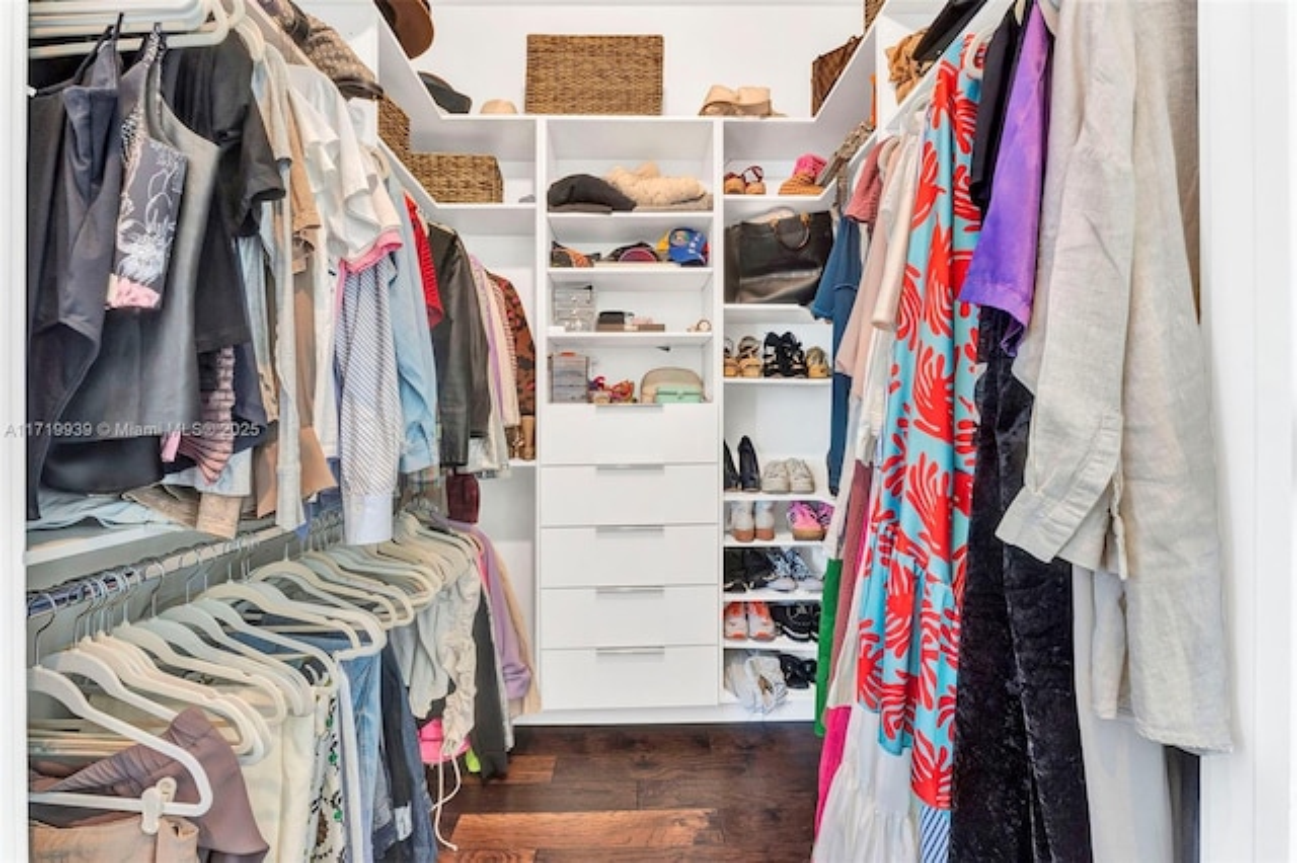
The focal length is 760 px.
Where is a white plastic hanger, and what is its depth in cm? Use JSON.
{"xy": [128, 732], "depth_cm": 99.3}
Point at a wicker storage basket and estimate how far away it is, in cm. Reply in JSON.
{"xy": [594, 73], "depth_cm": 266.4}
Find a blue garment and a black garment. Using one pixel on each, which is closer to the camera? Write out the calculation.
Blue garment: at (412, 349), depth ≈ 151.6 cm
Black garment: at (67, 244), depth ≈ 93.5 cm
Depths: 93.5 < 151.6
Closer: black garment
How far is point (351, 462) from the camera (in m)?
1.361
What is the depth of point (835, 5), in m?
2.958
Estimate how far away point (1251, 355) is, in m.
0.852
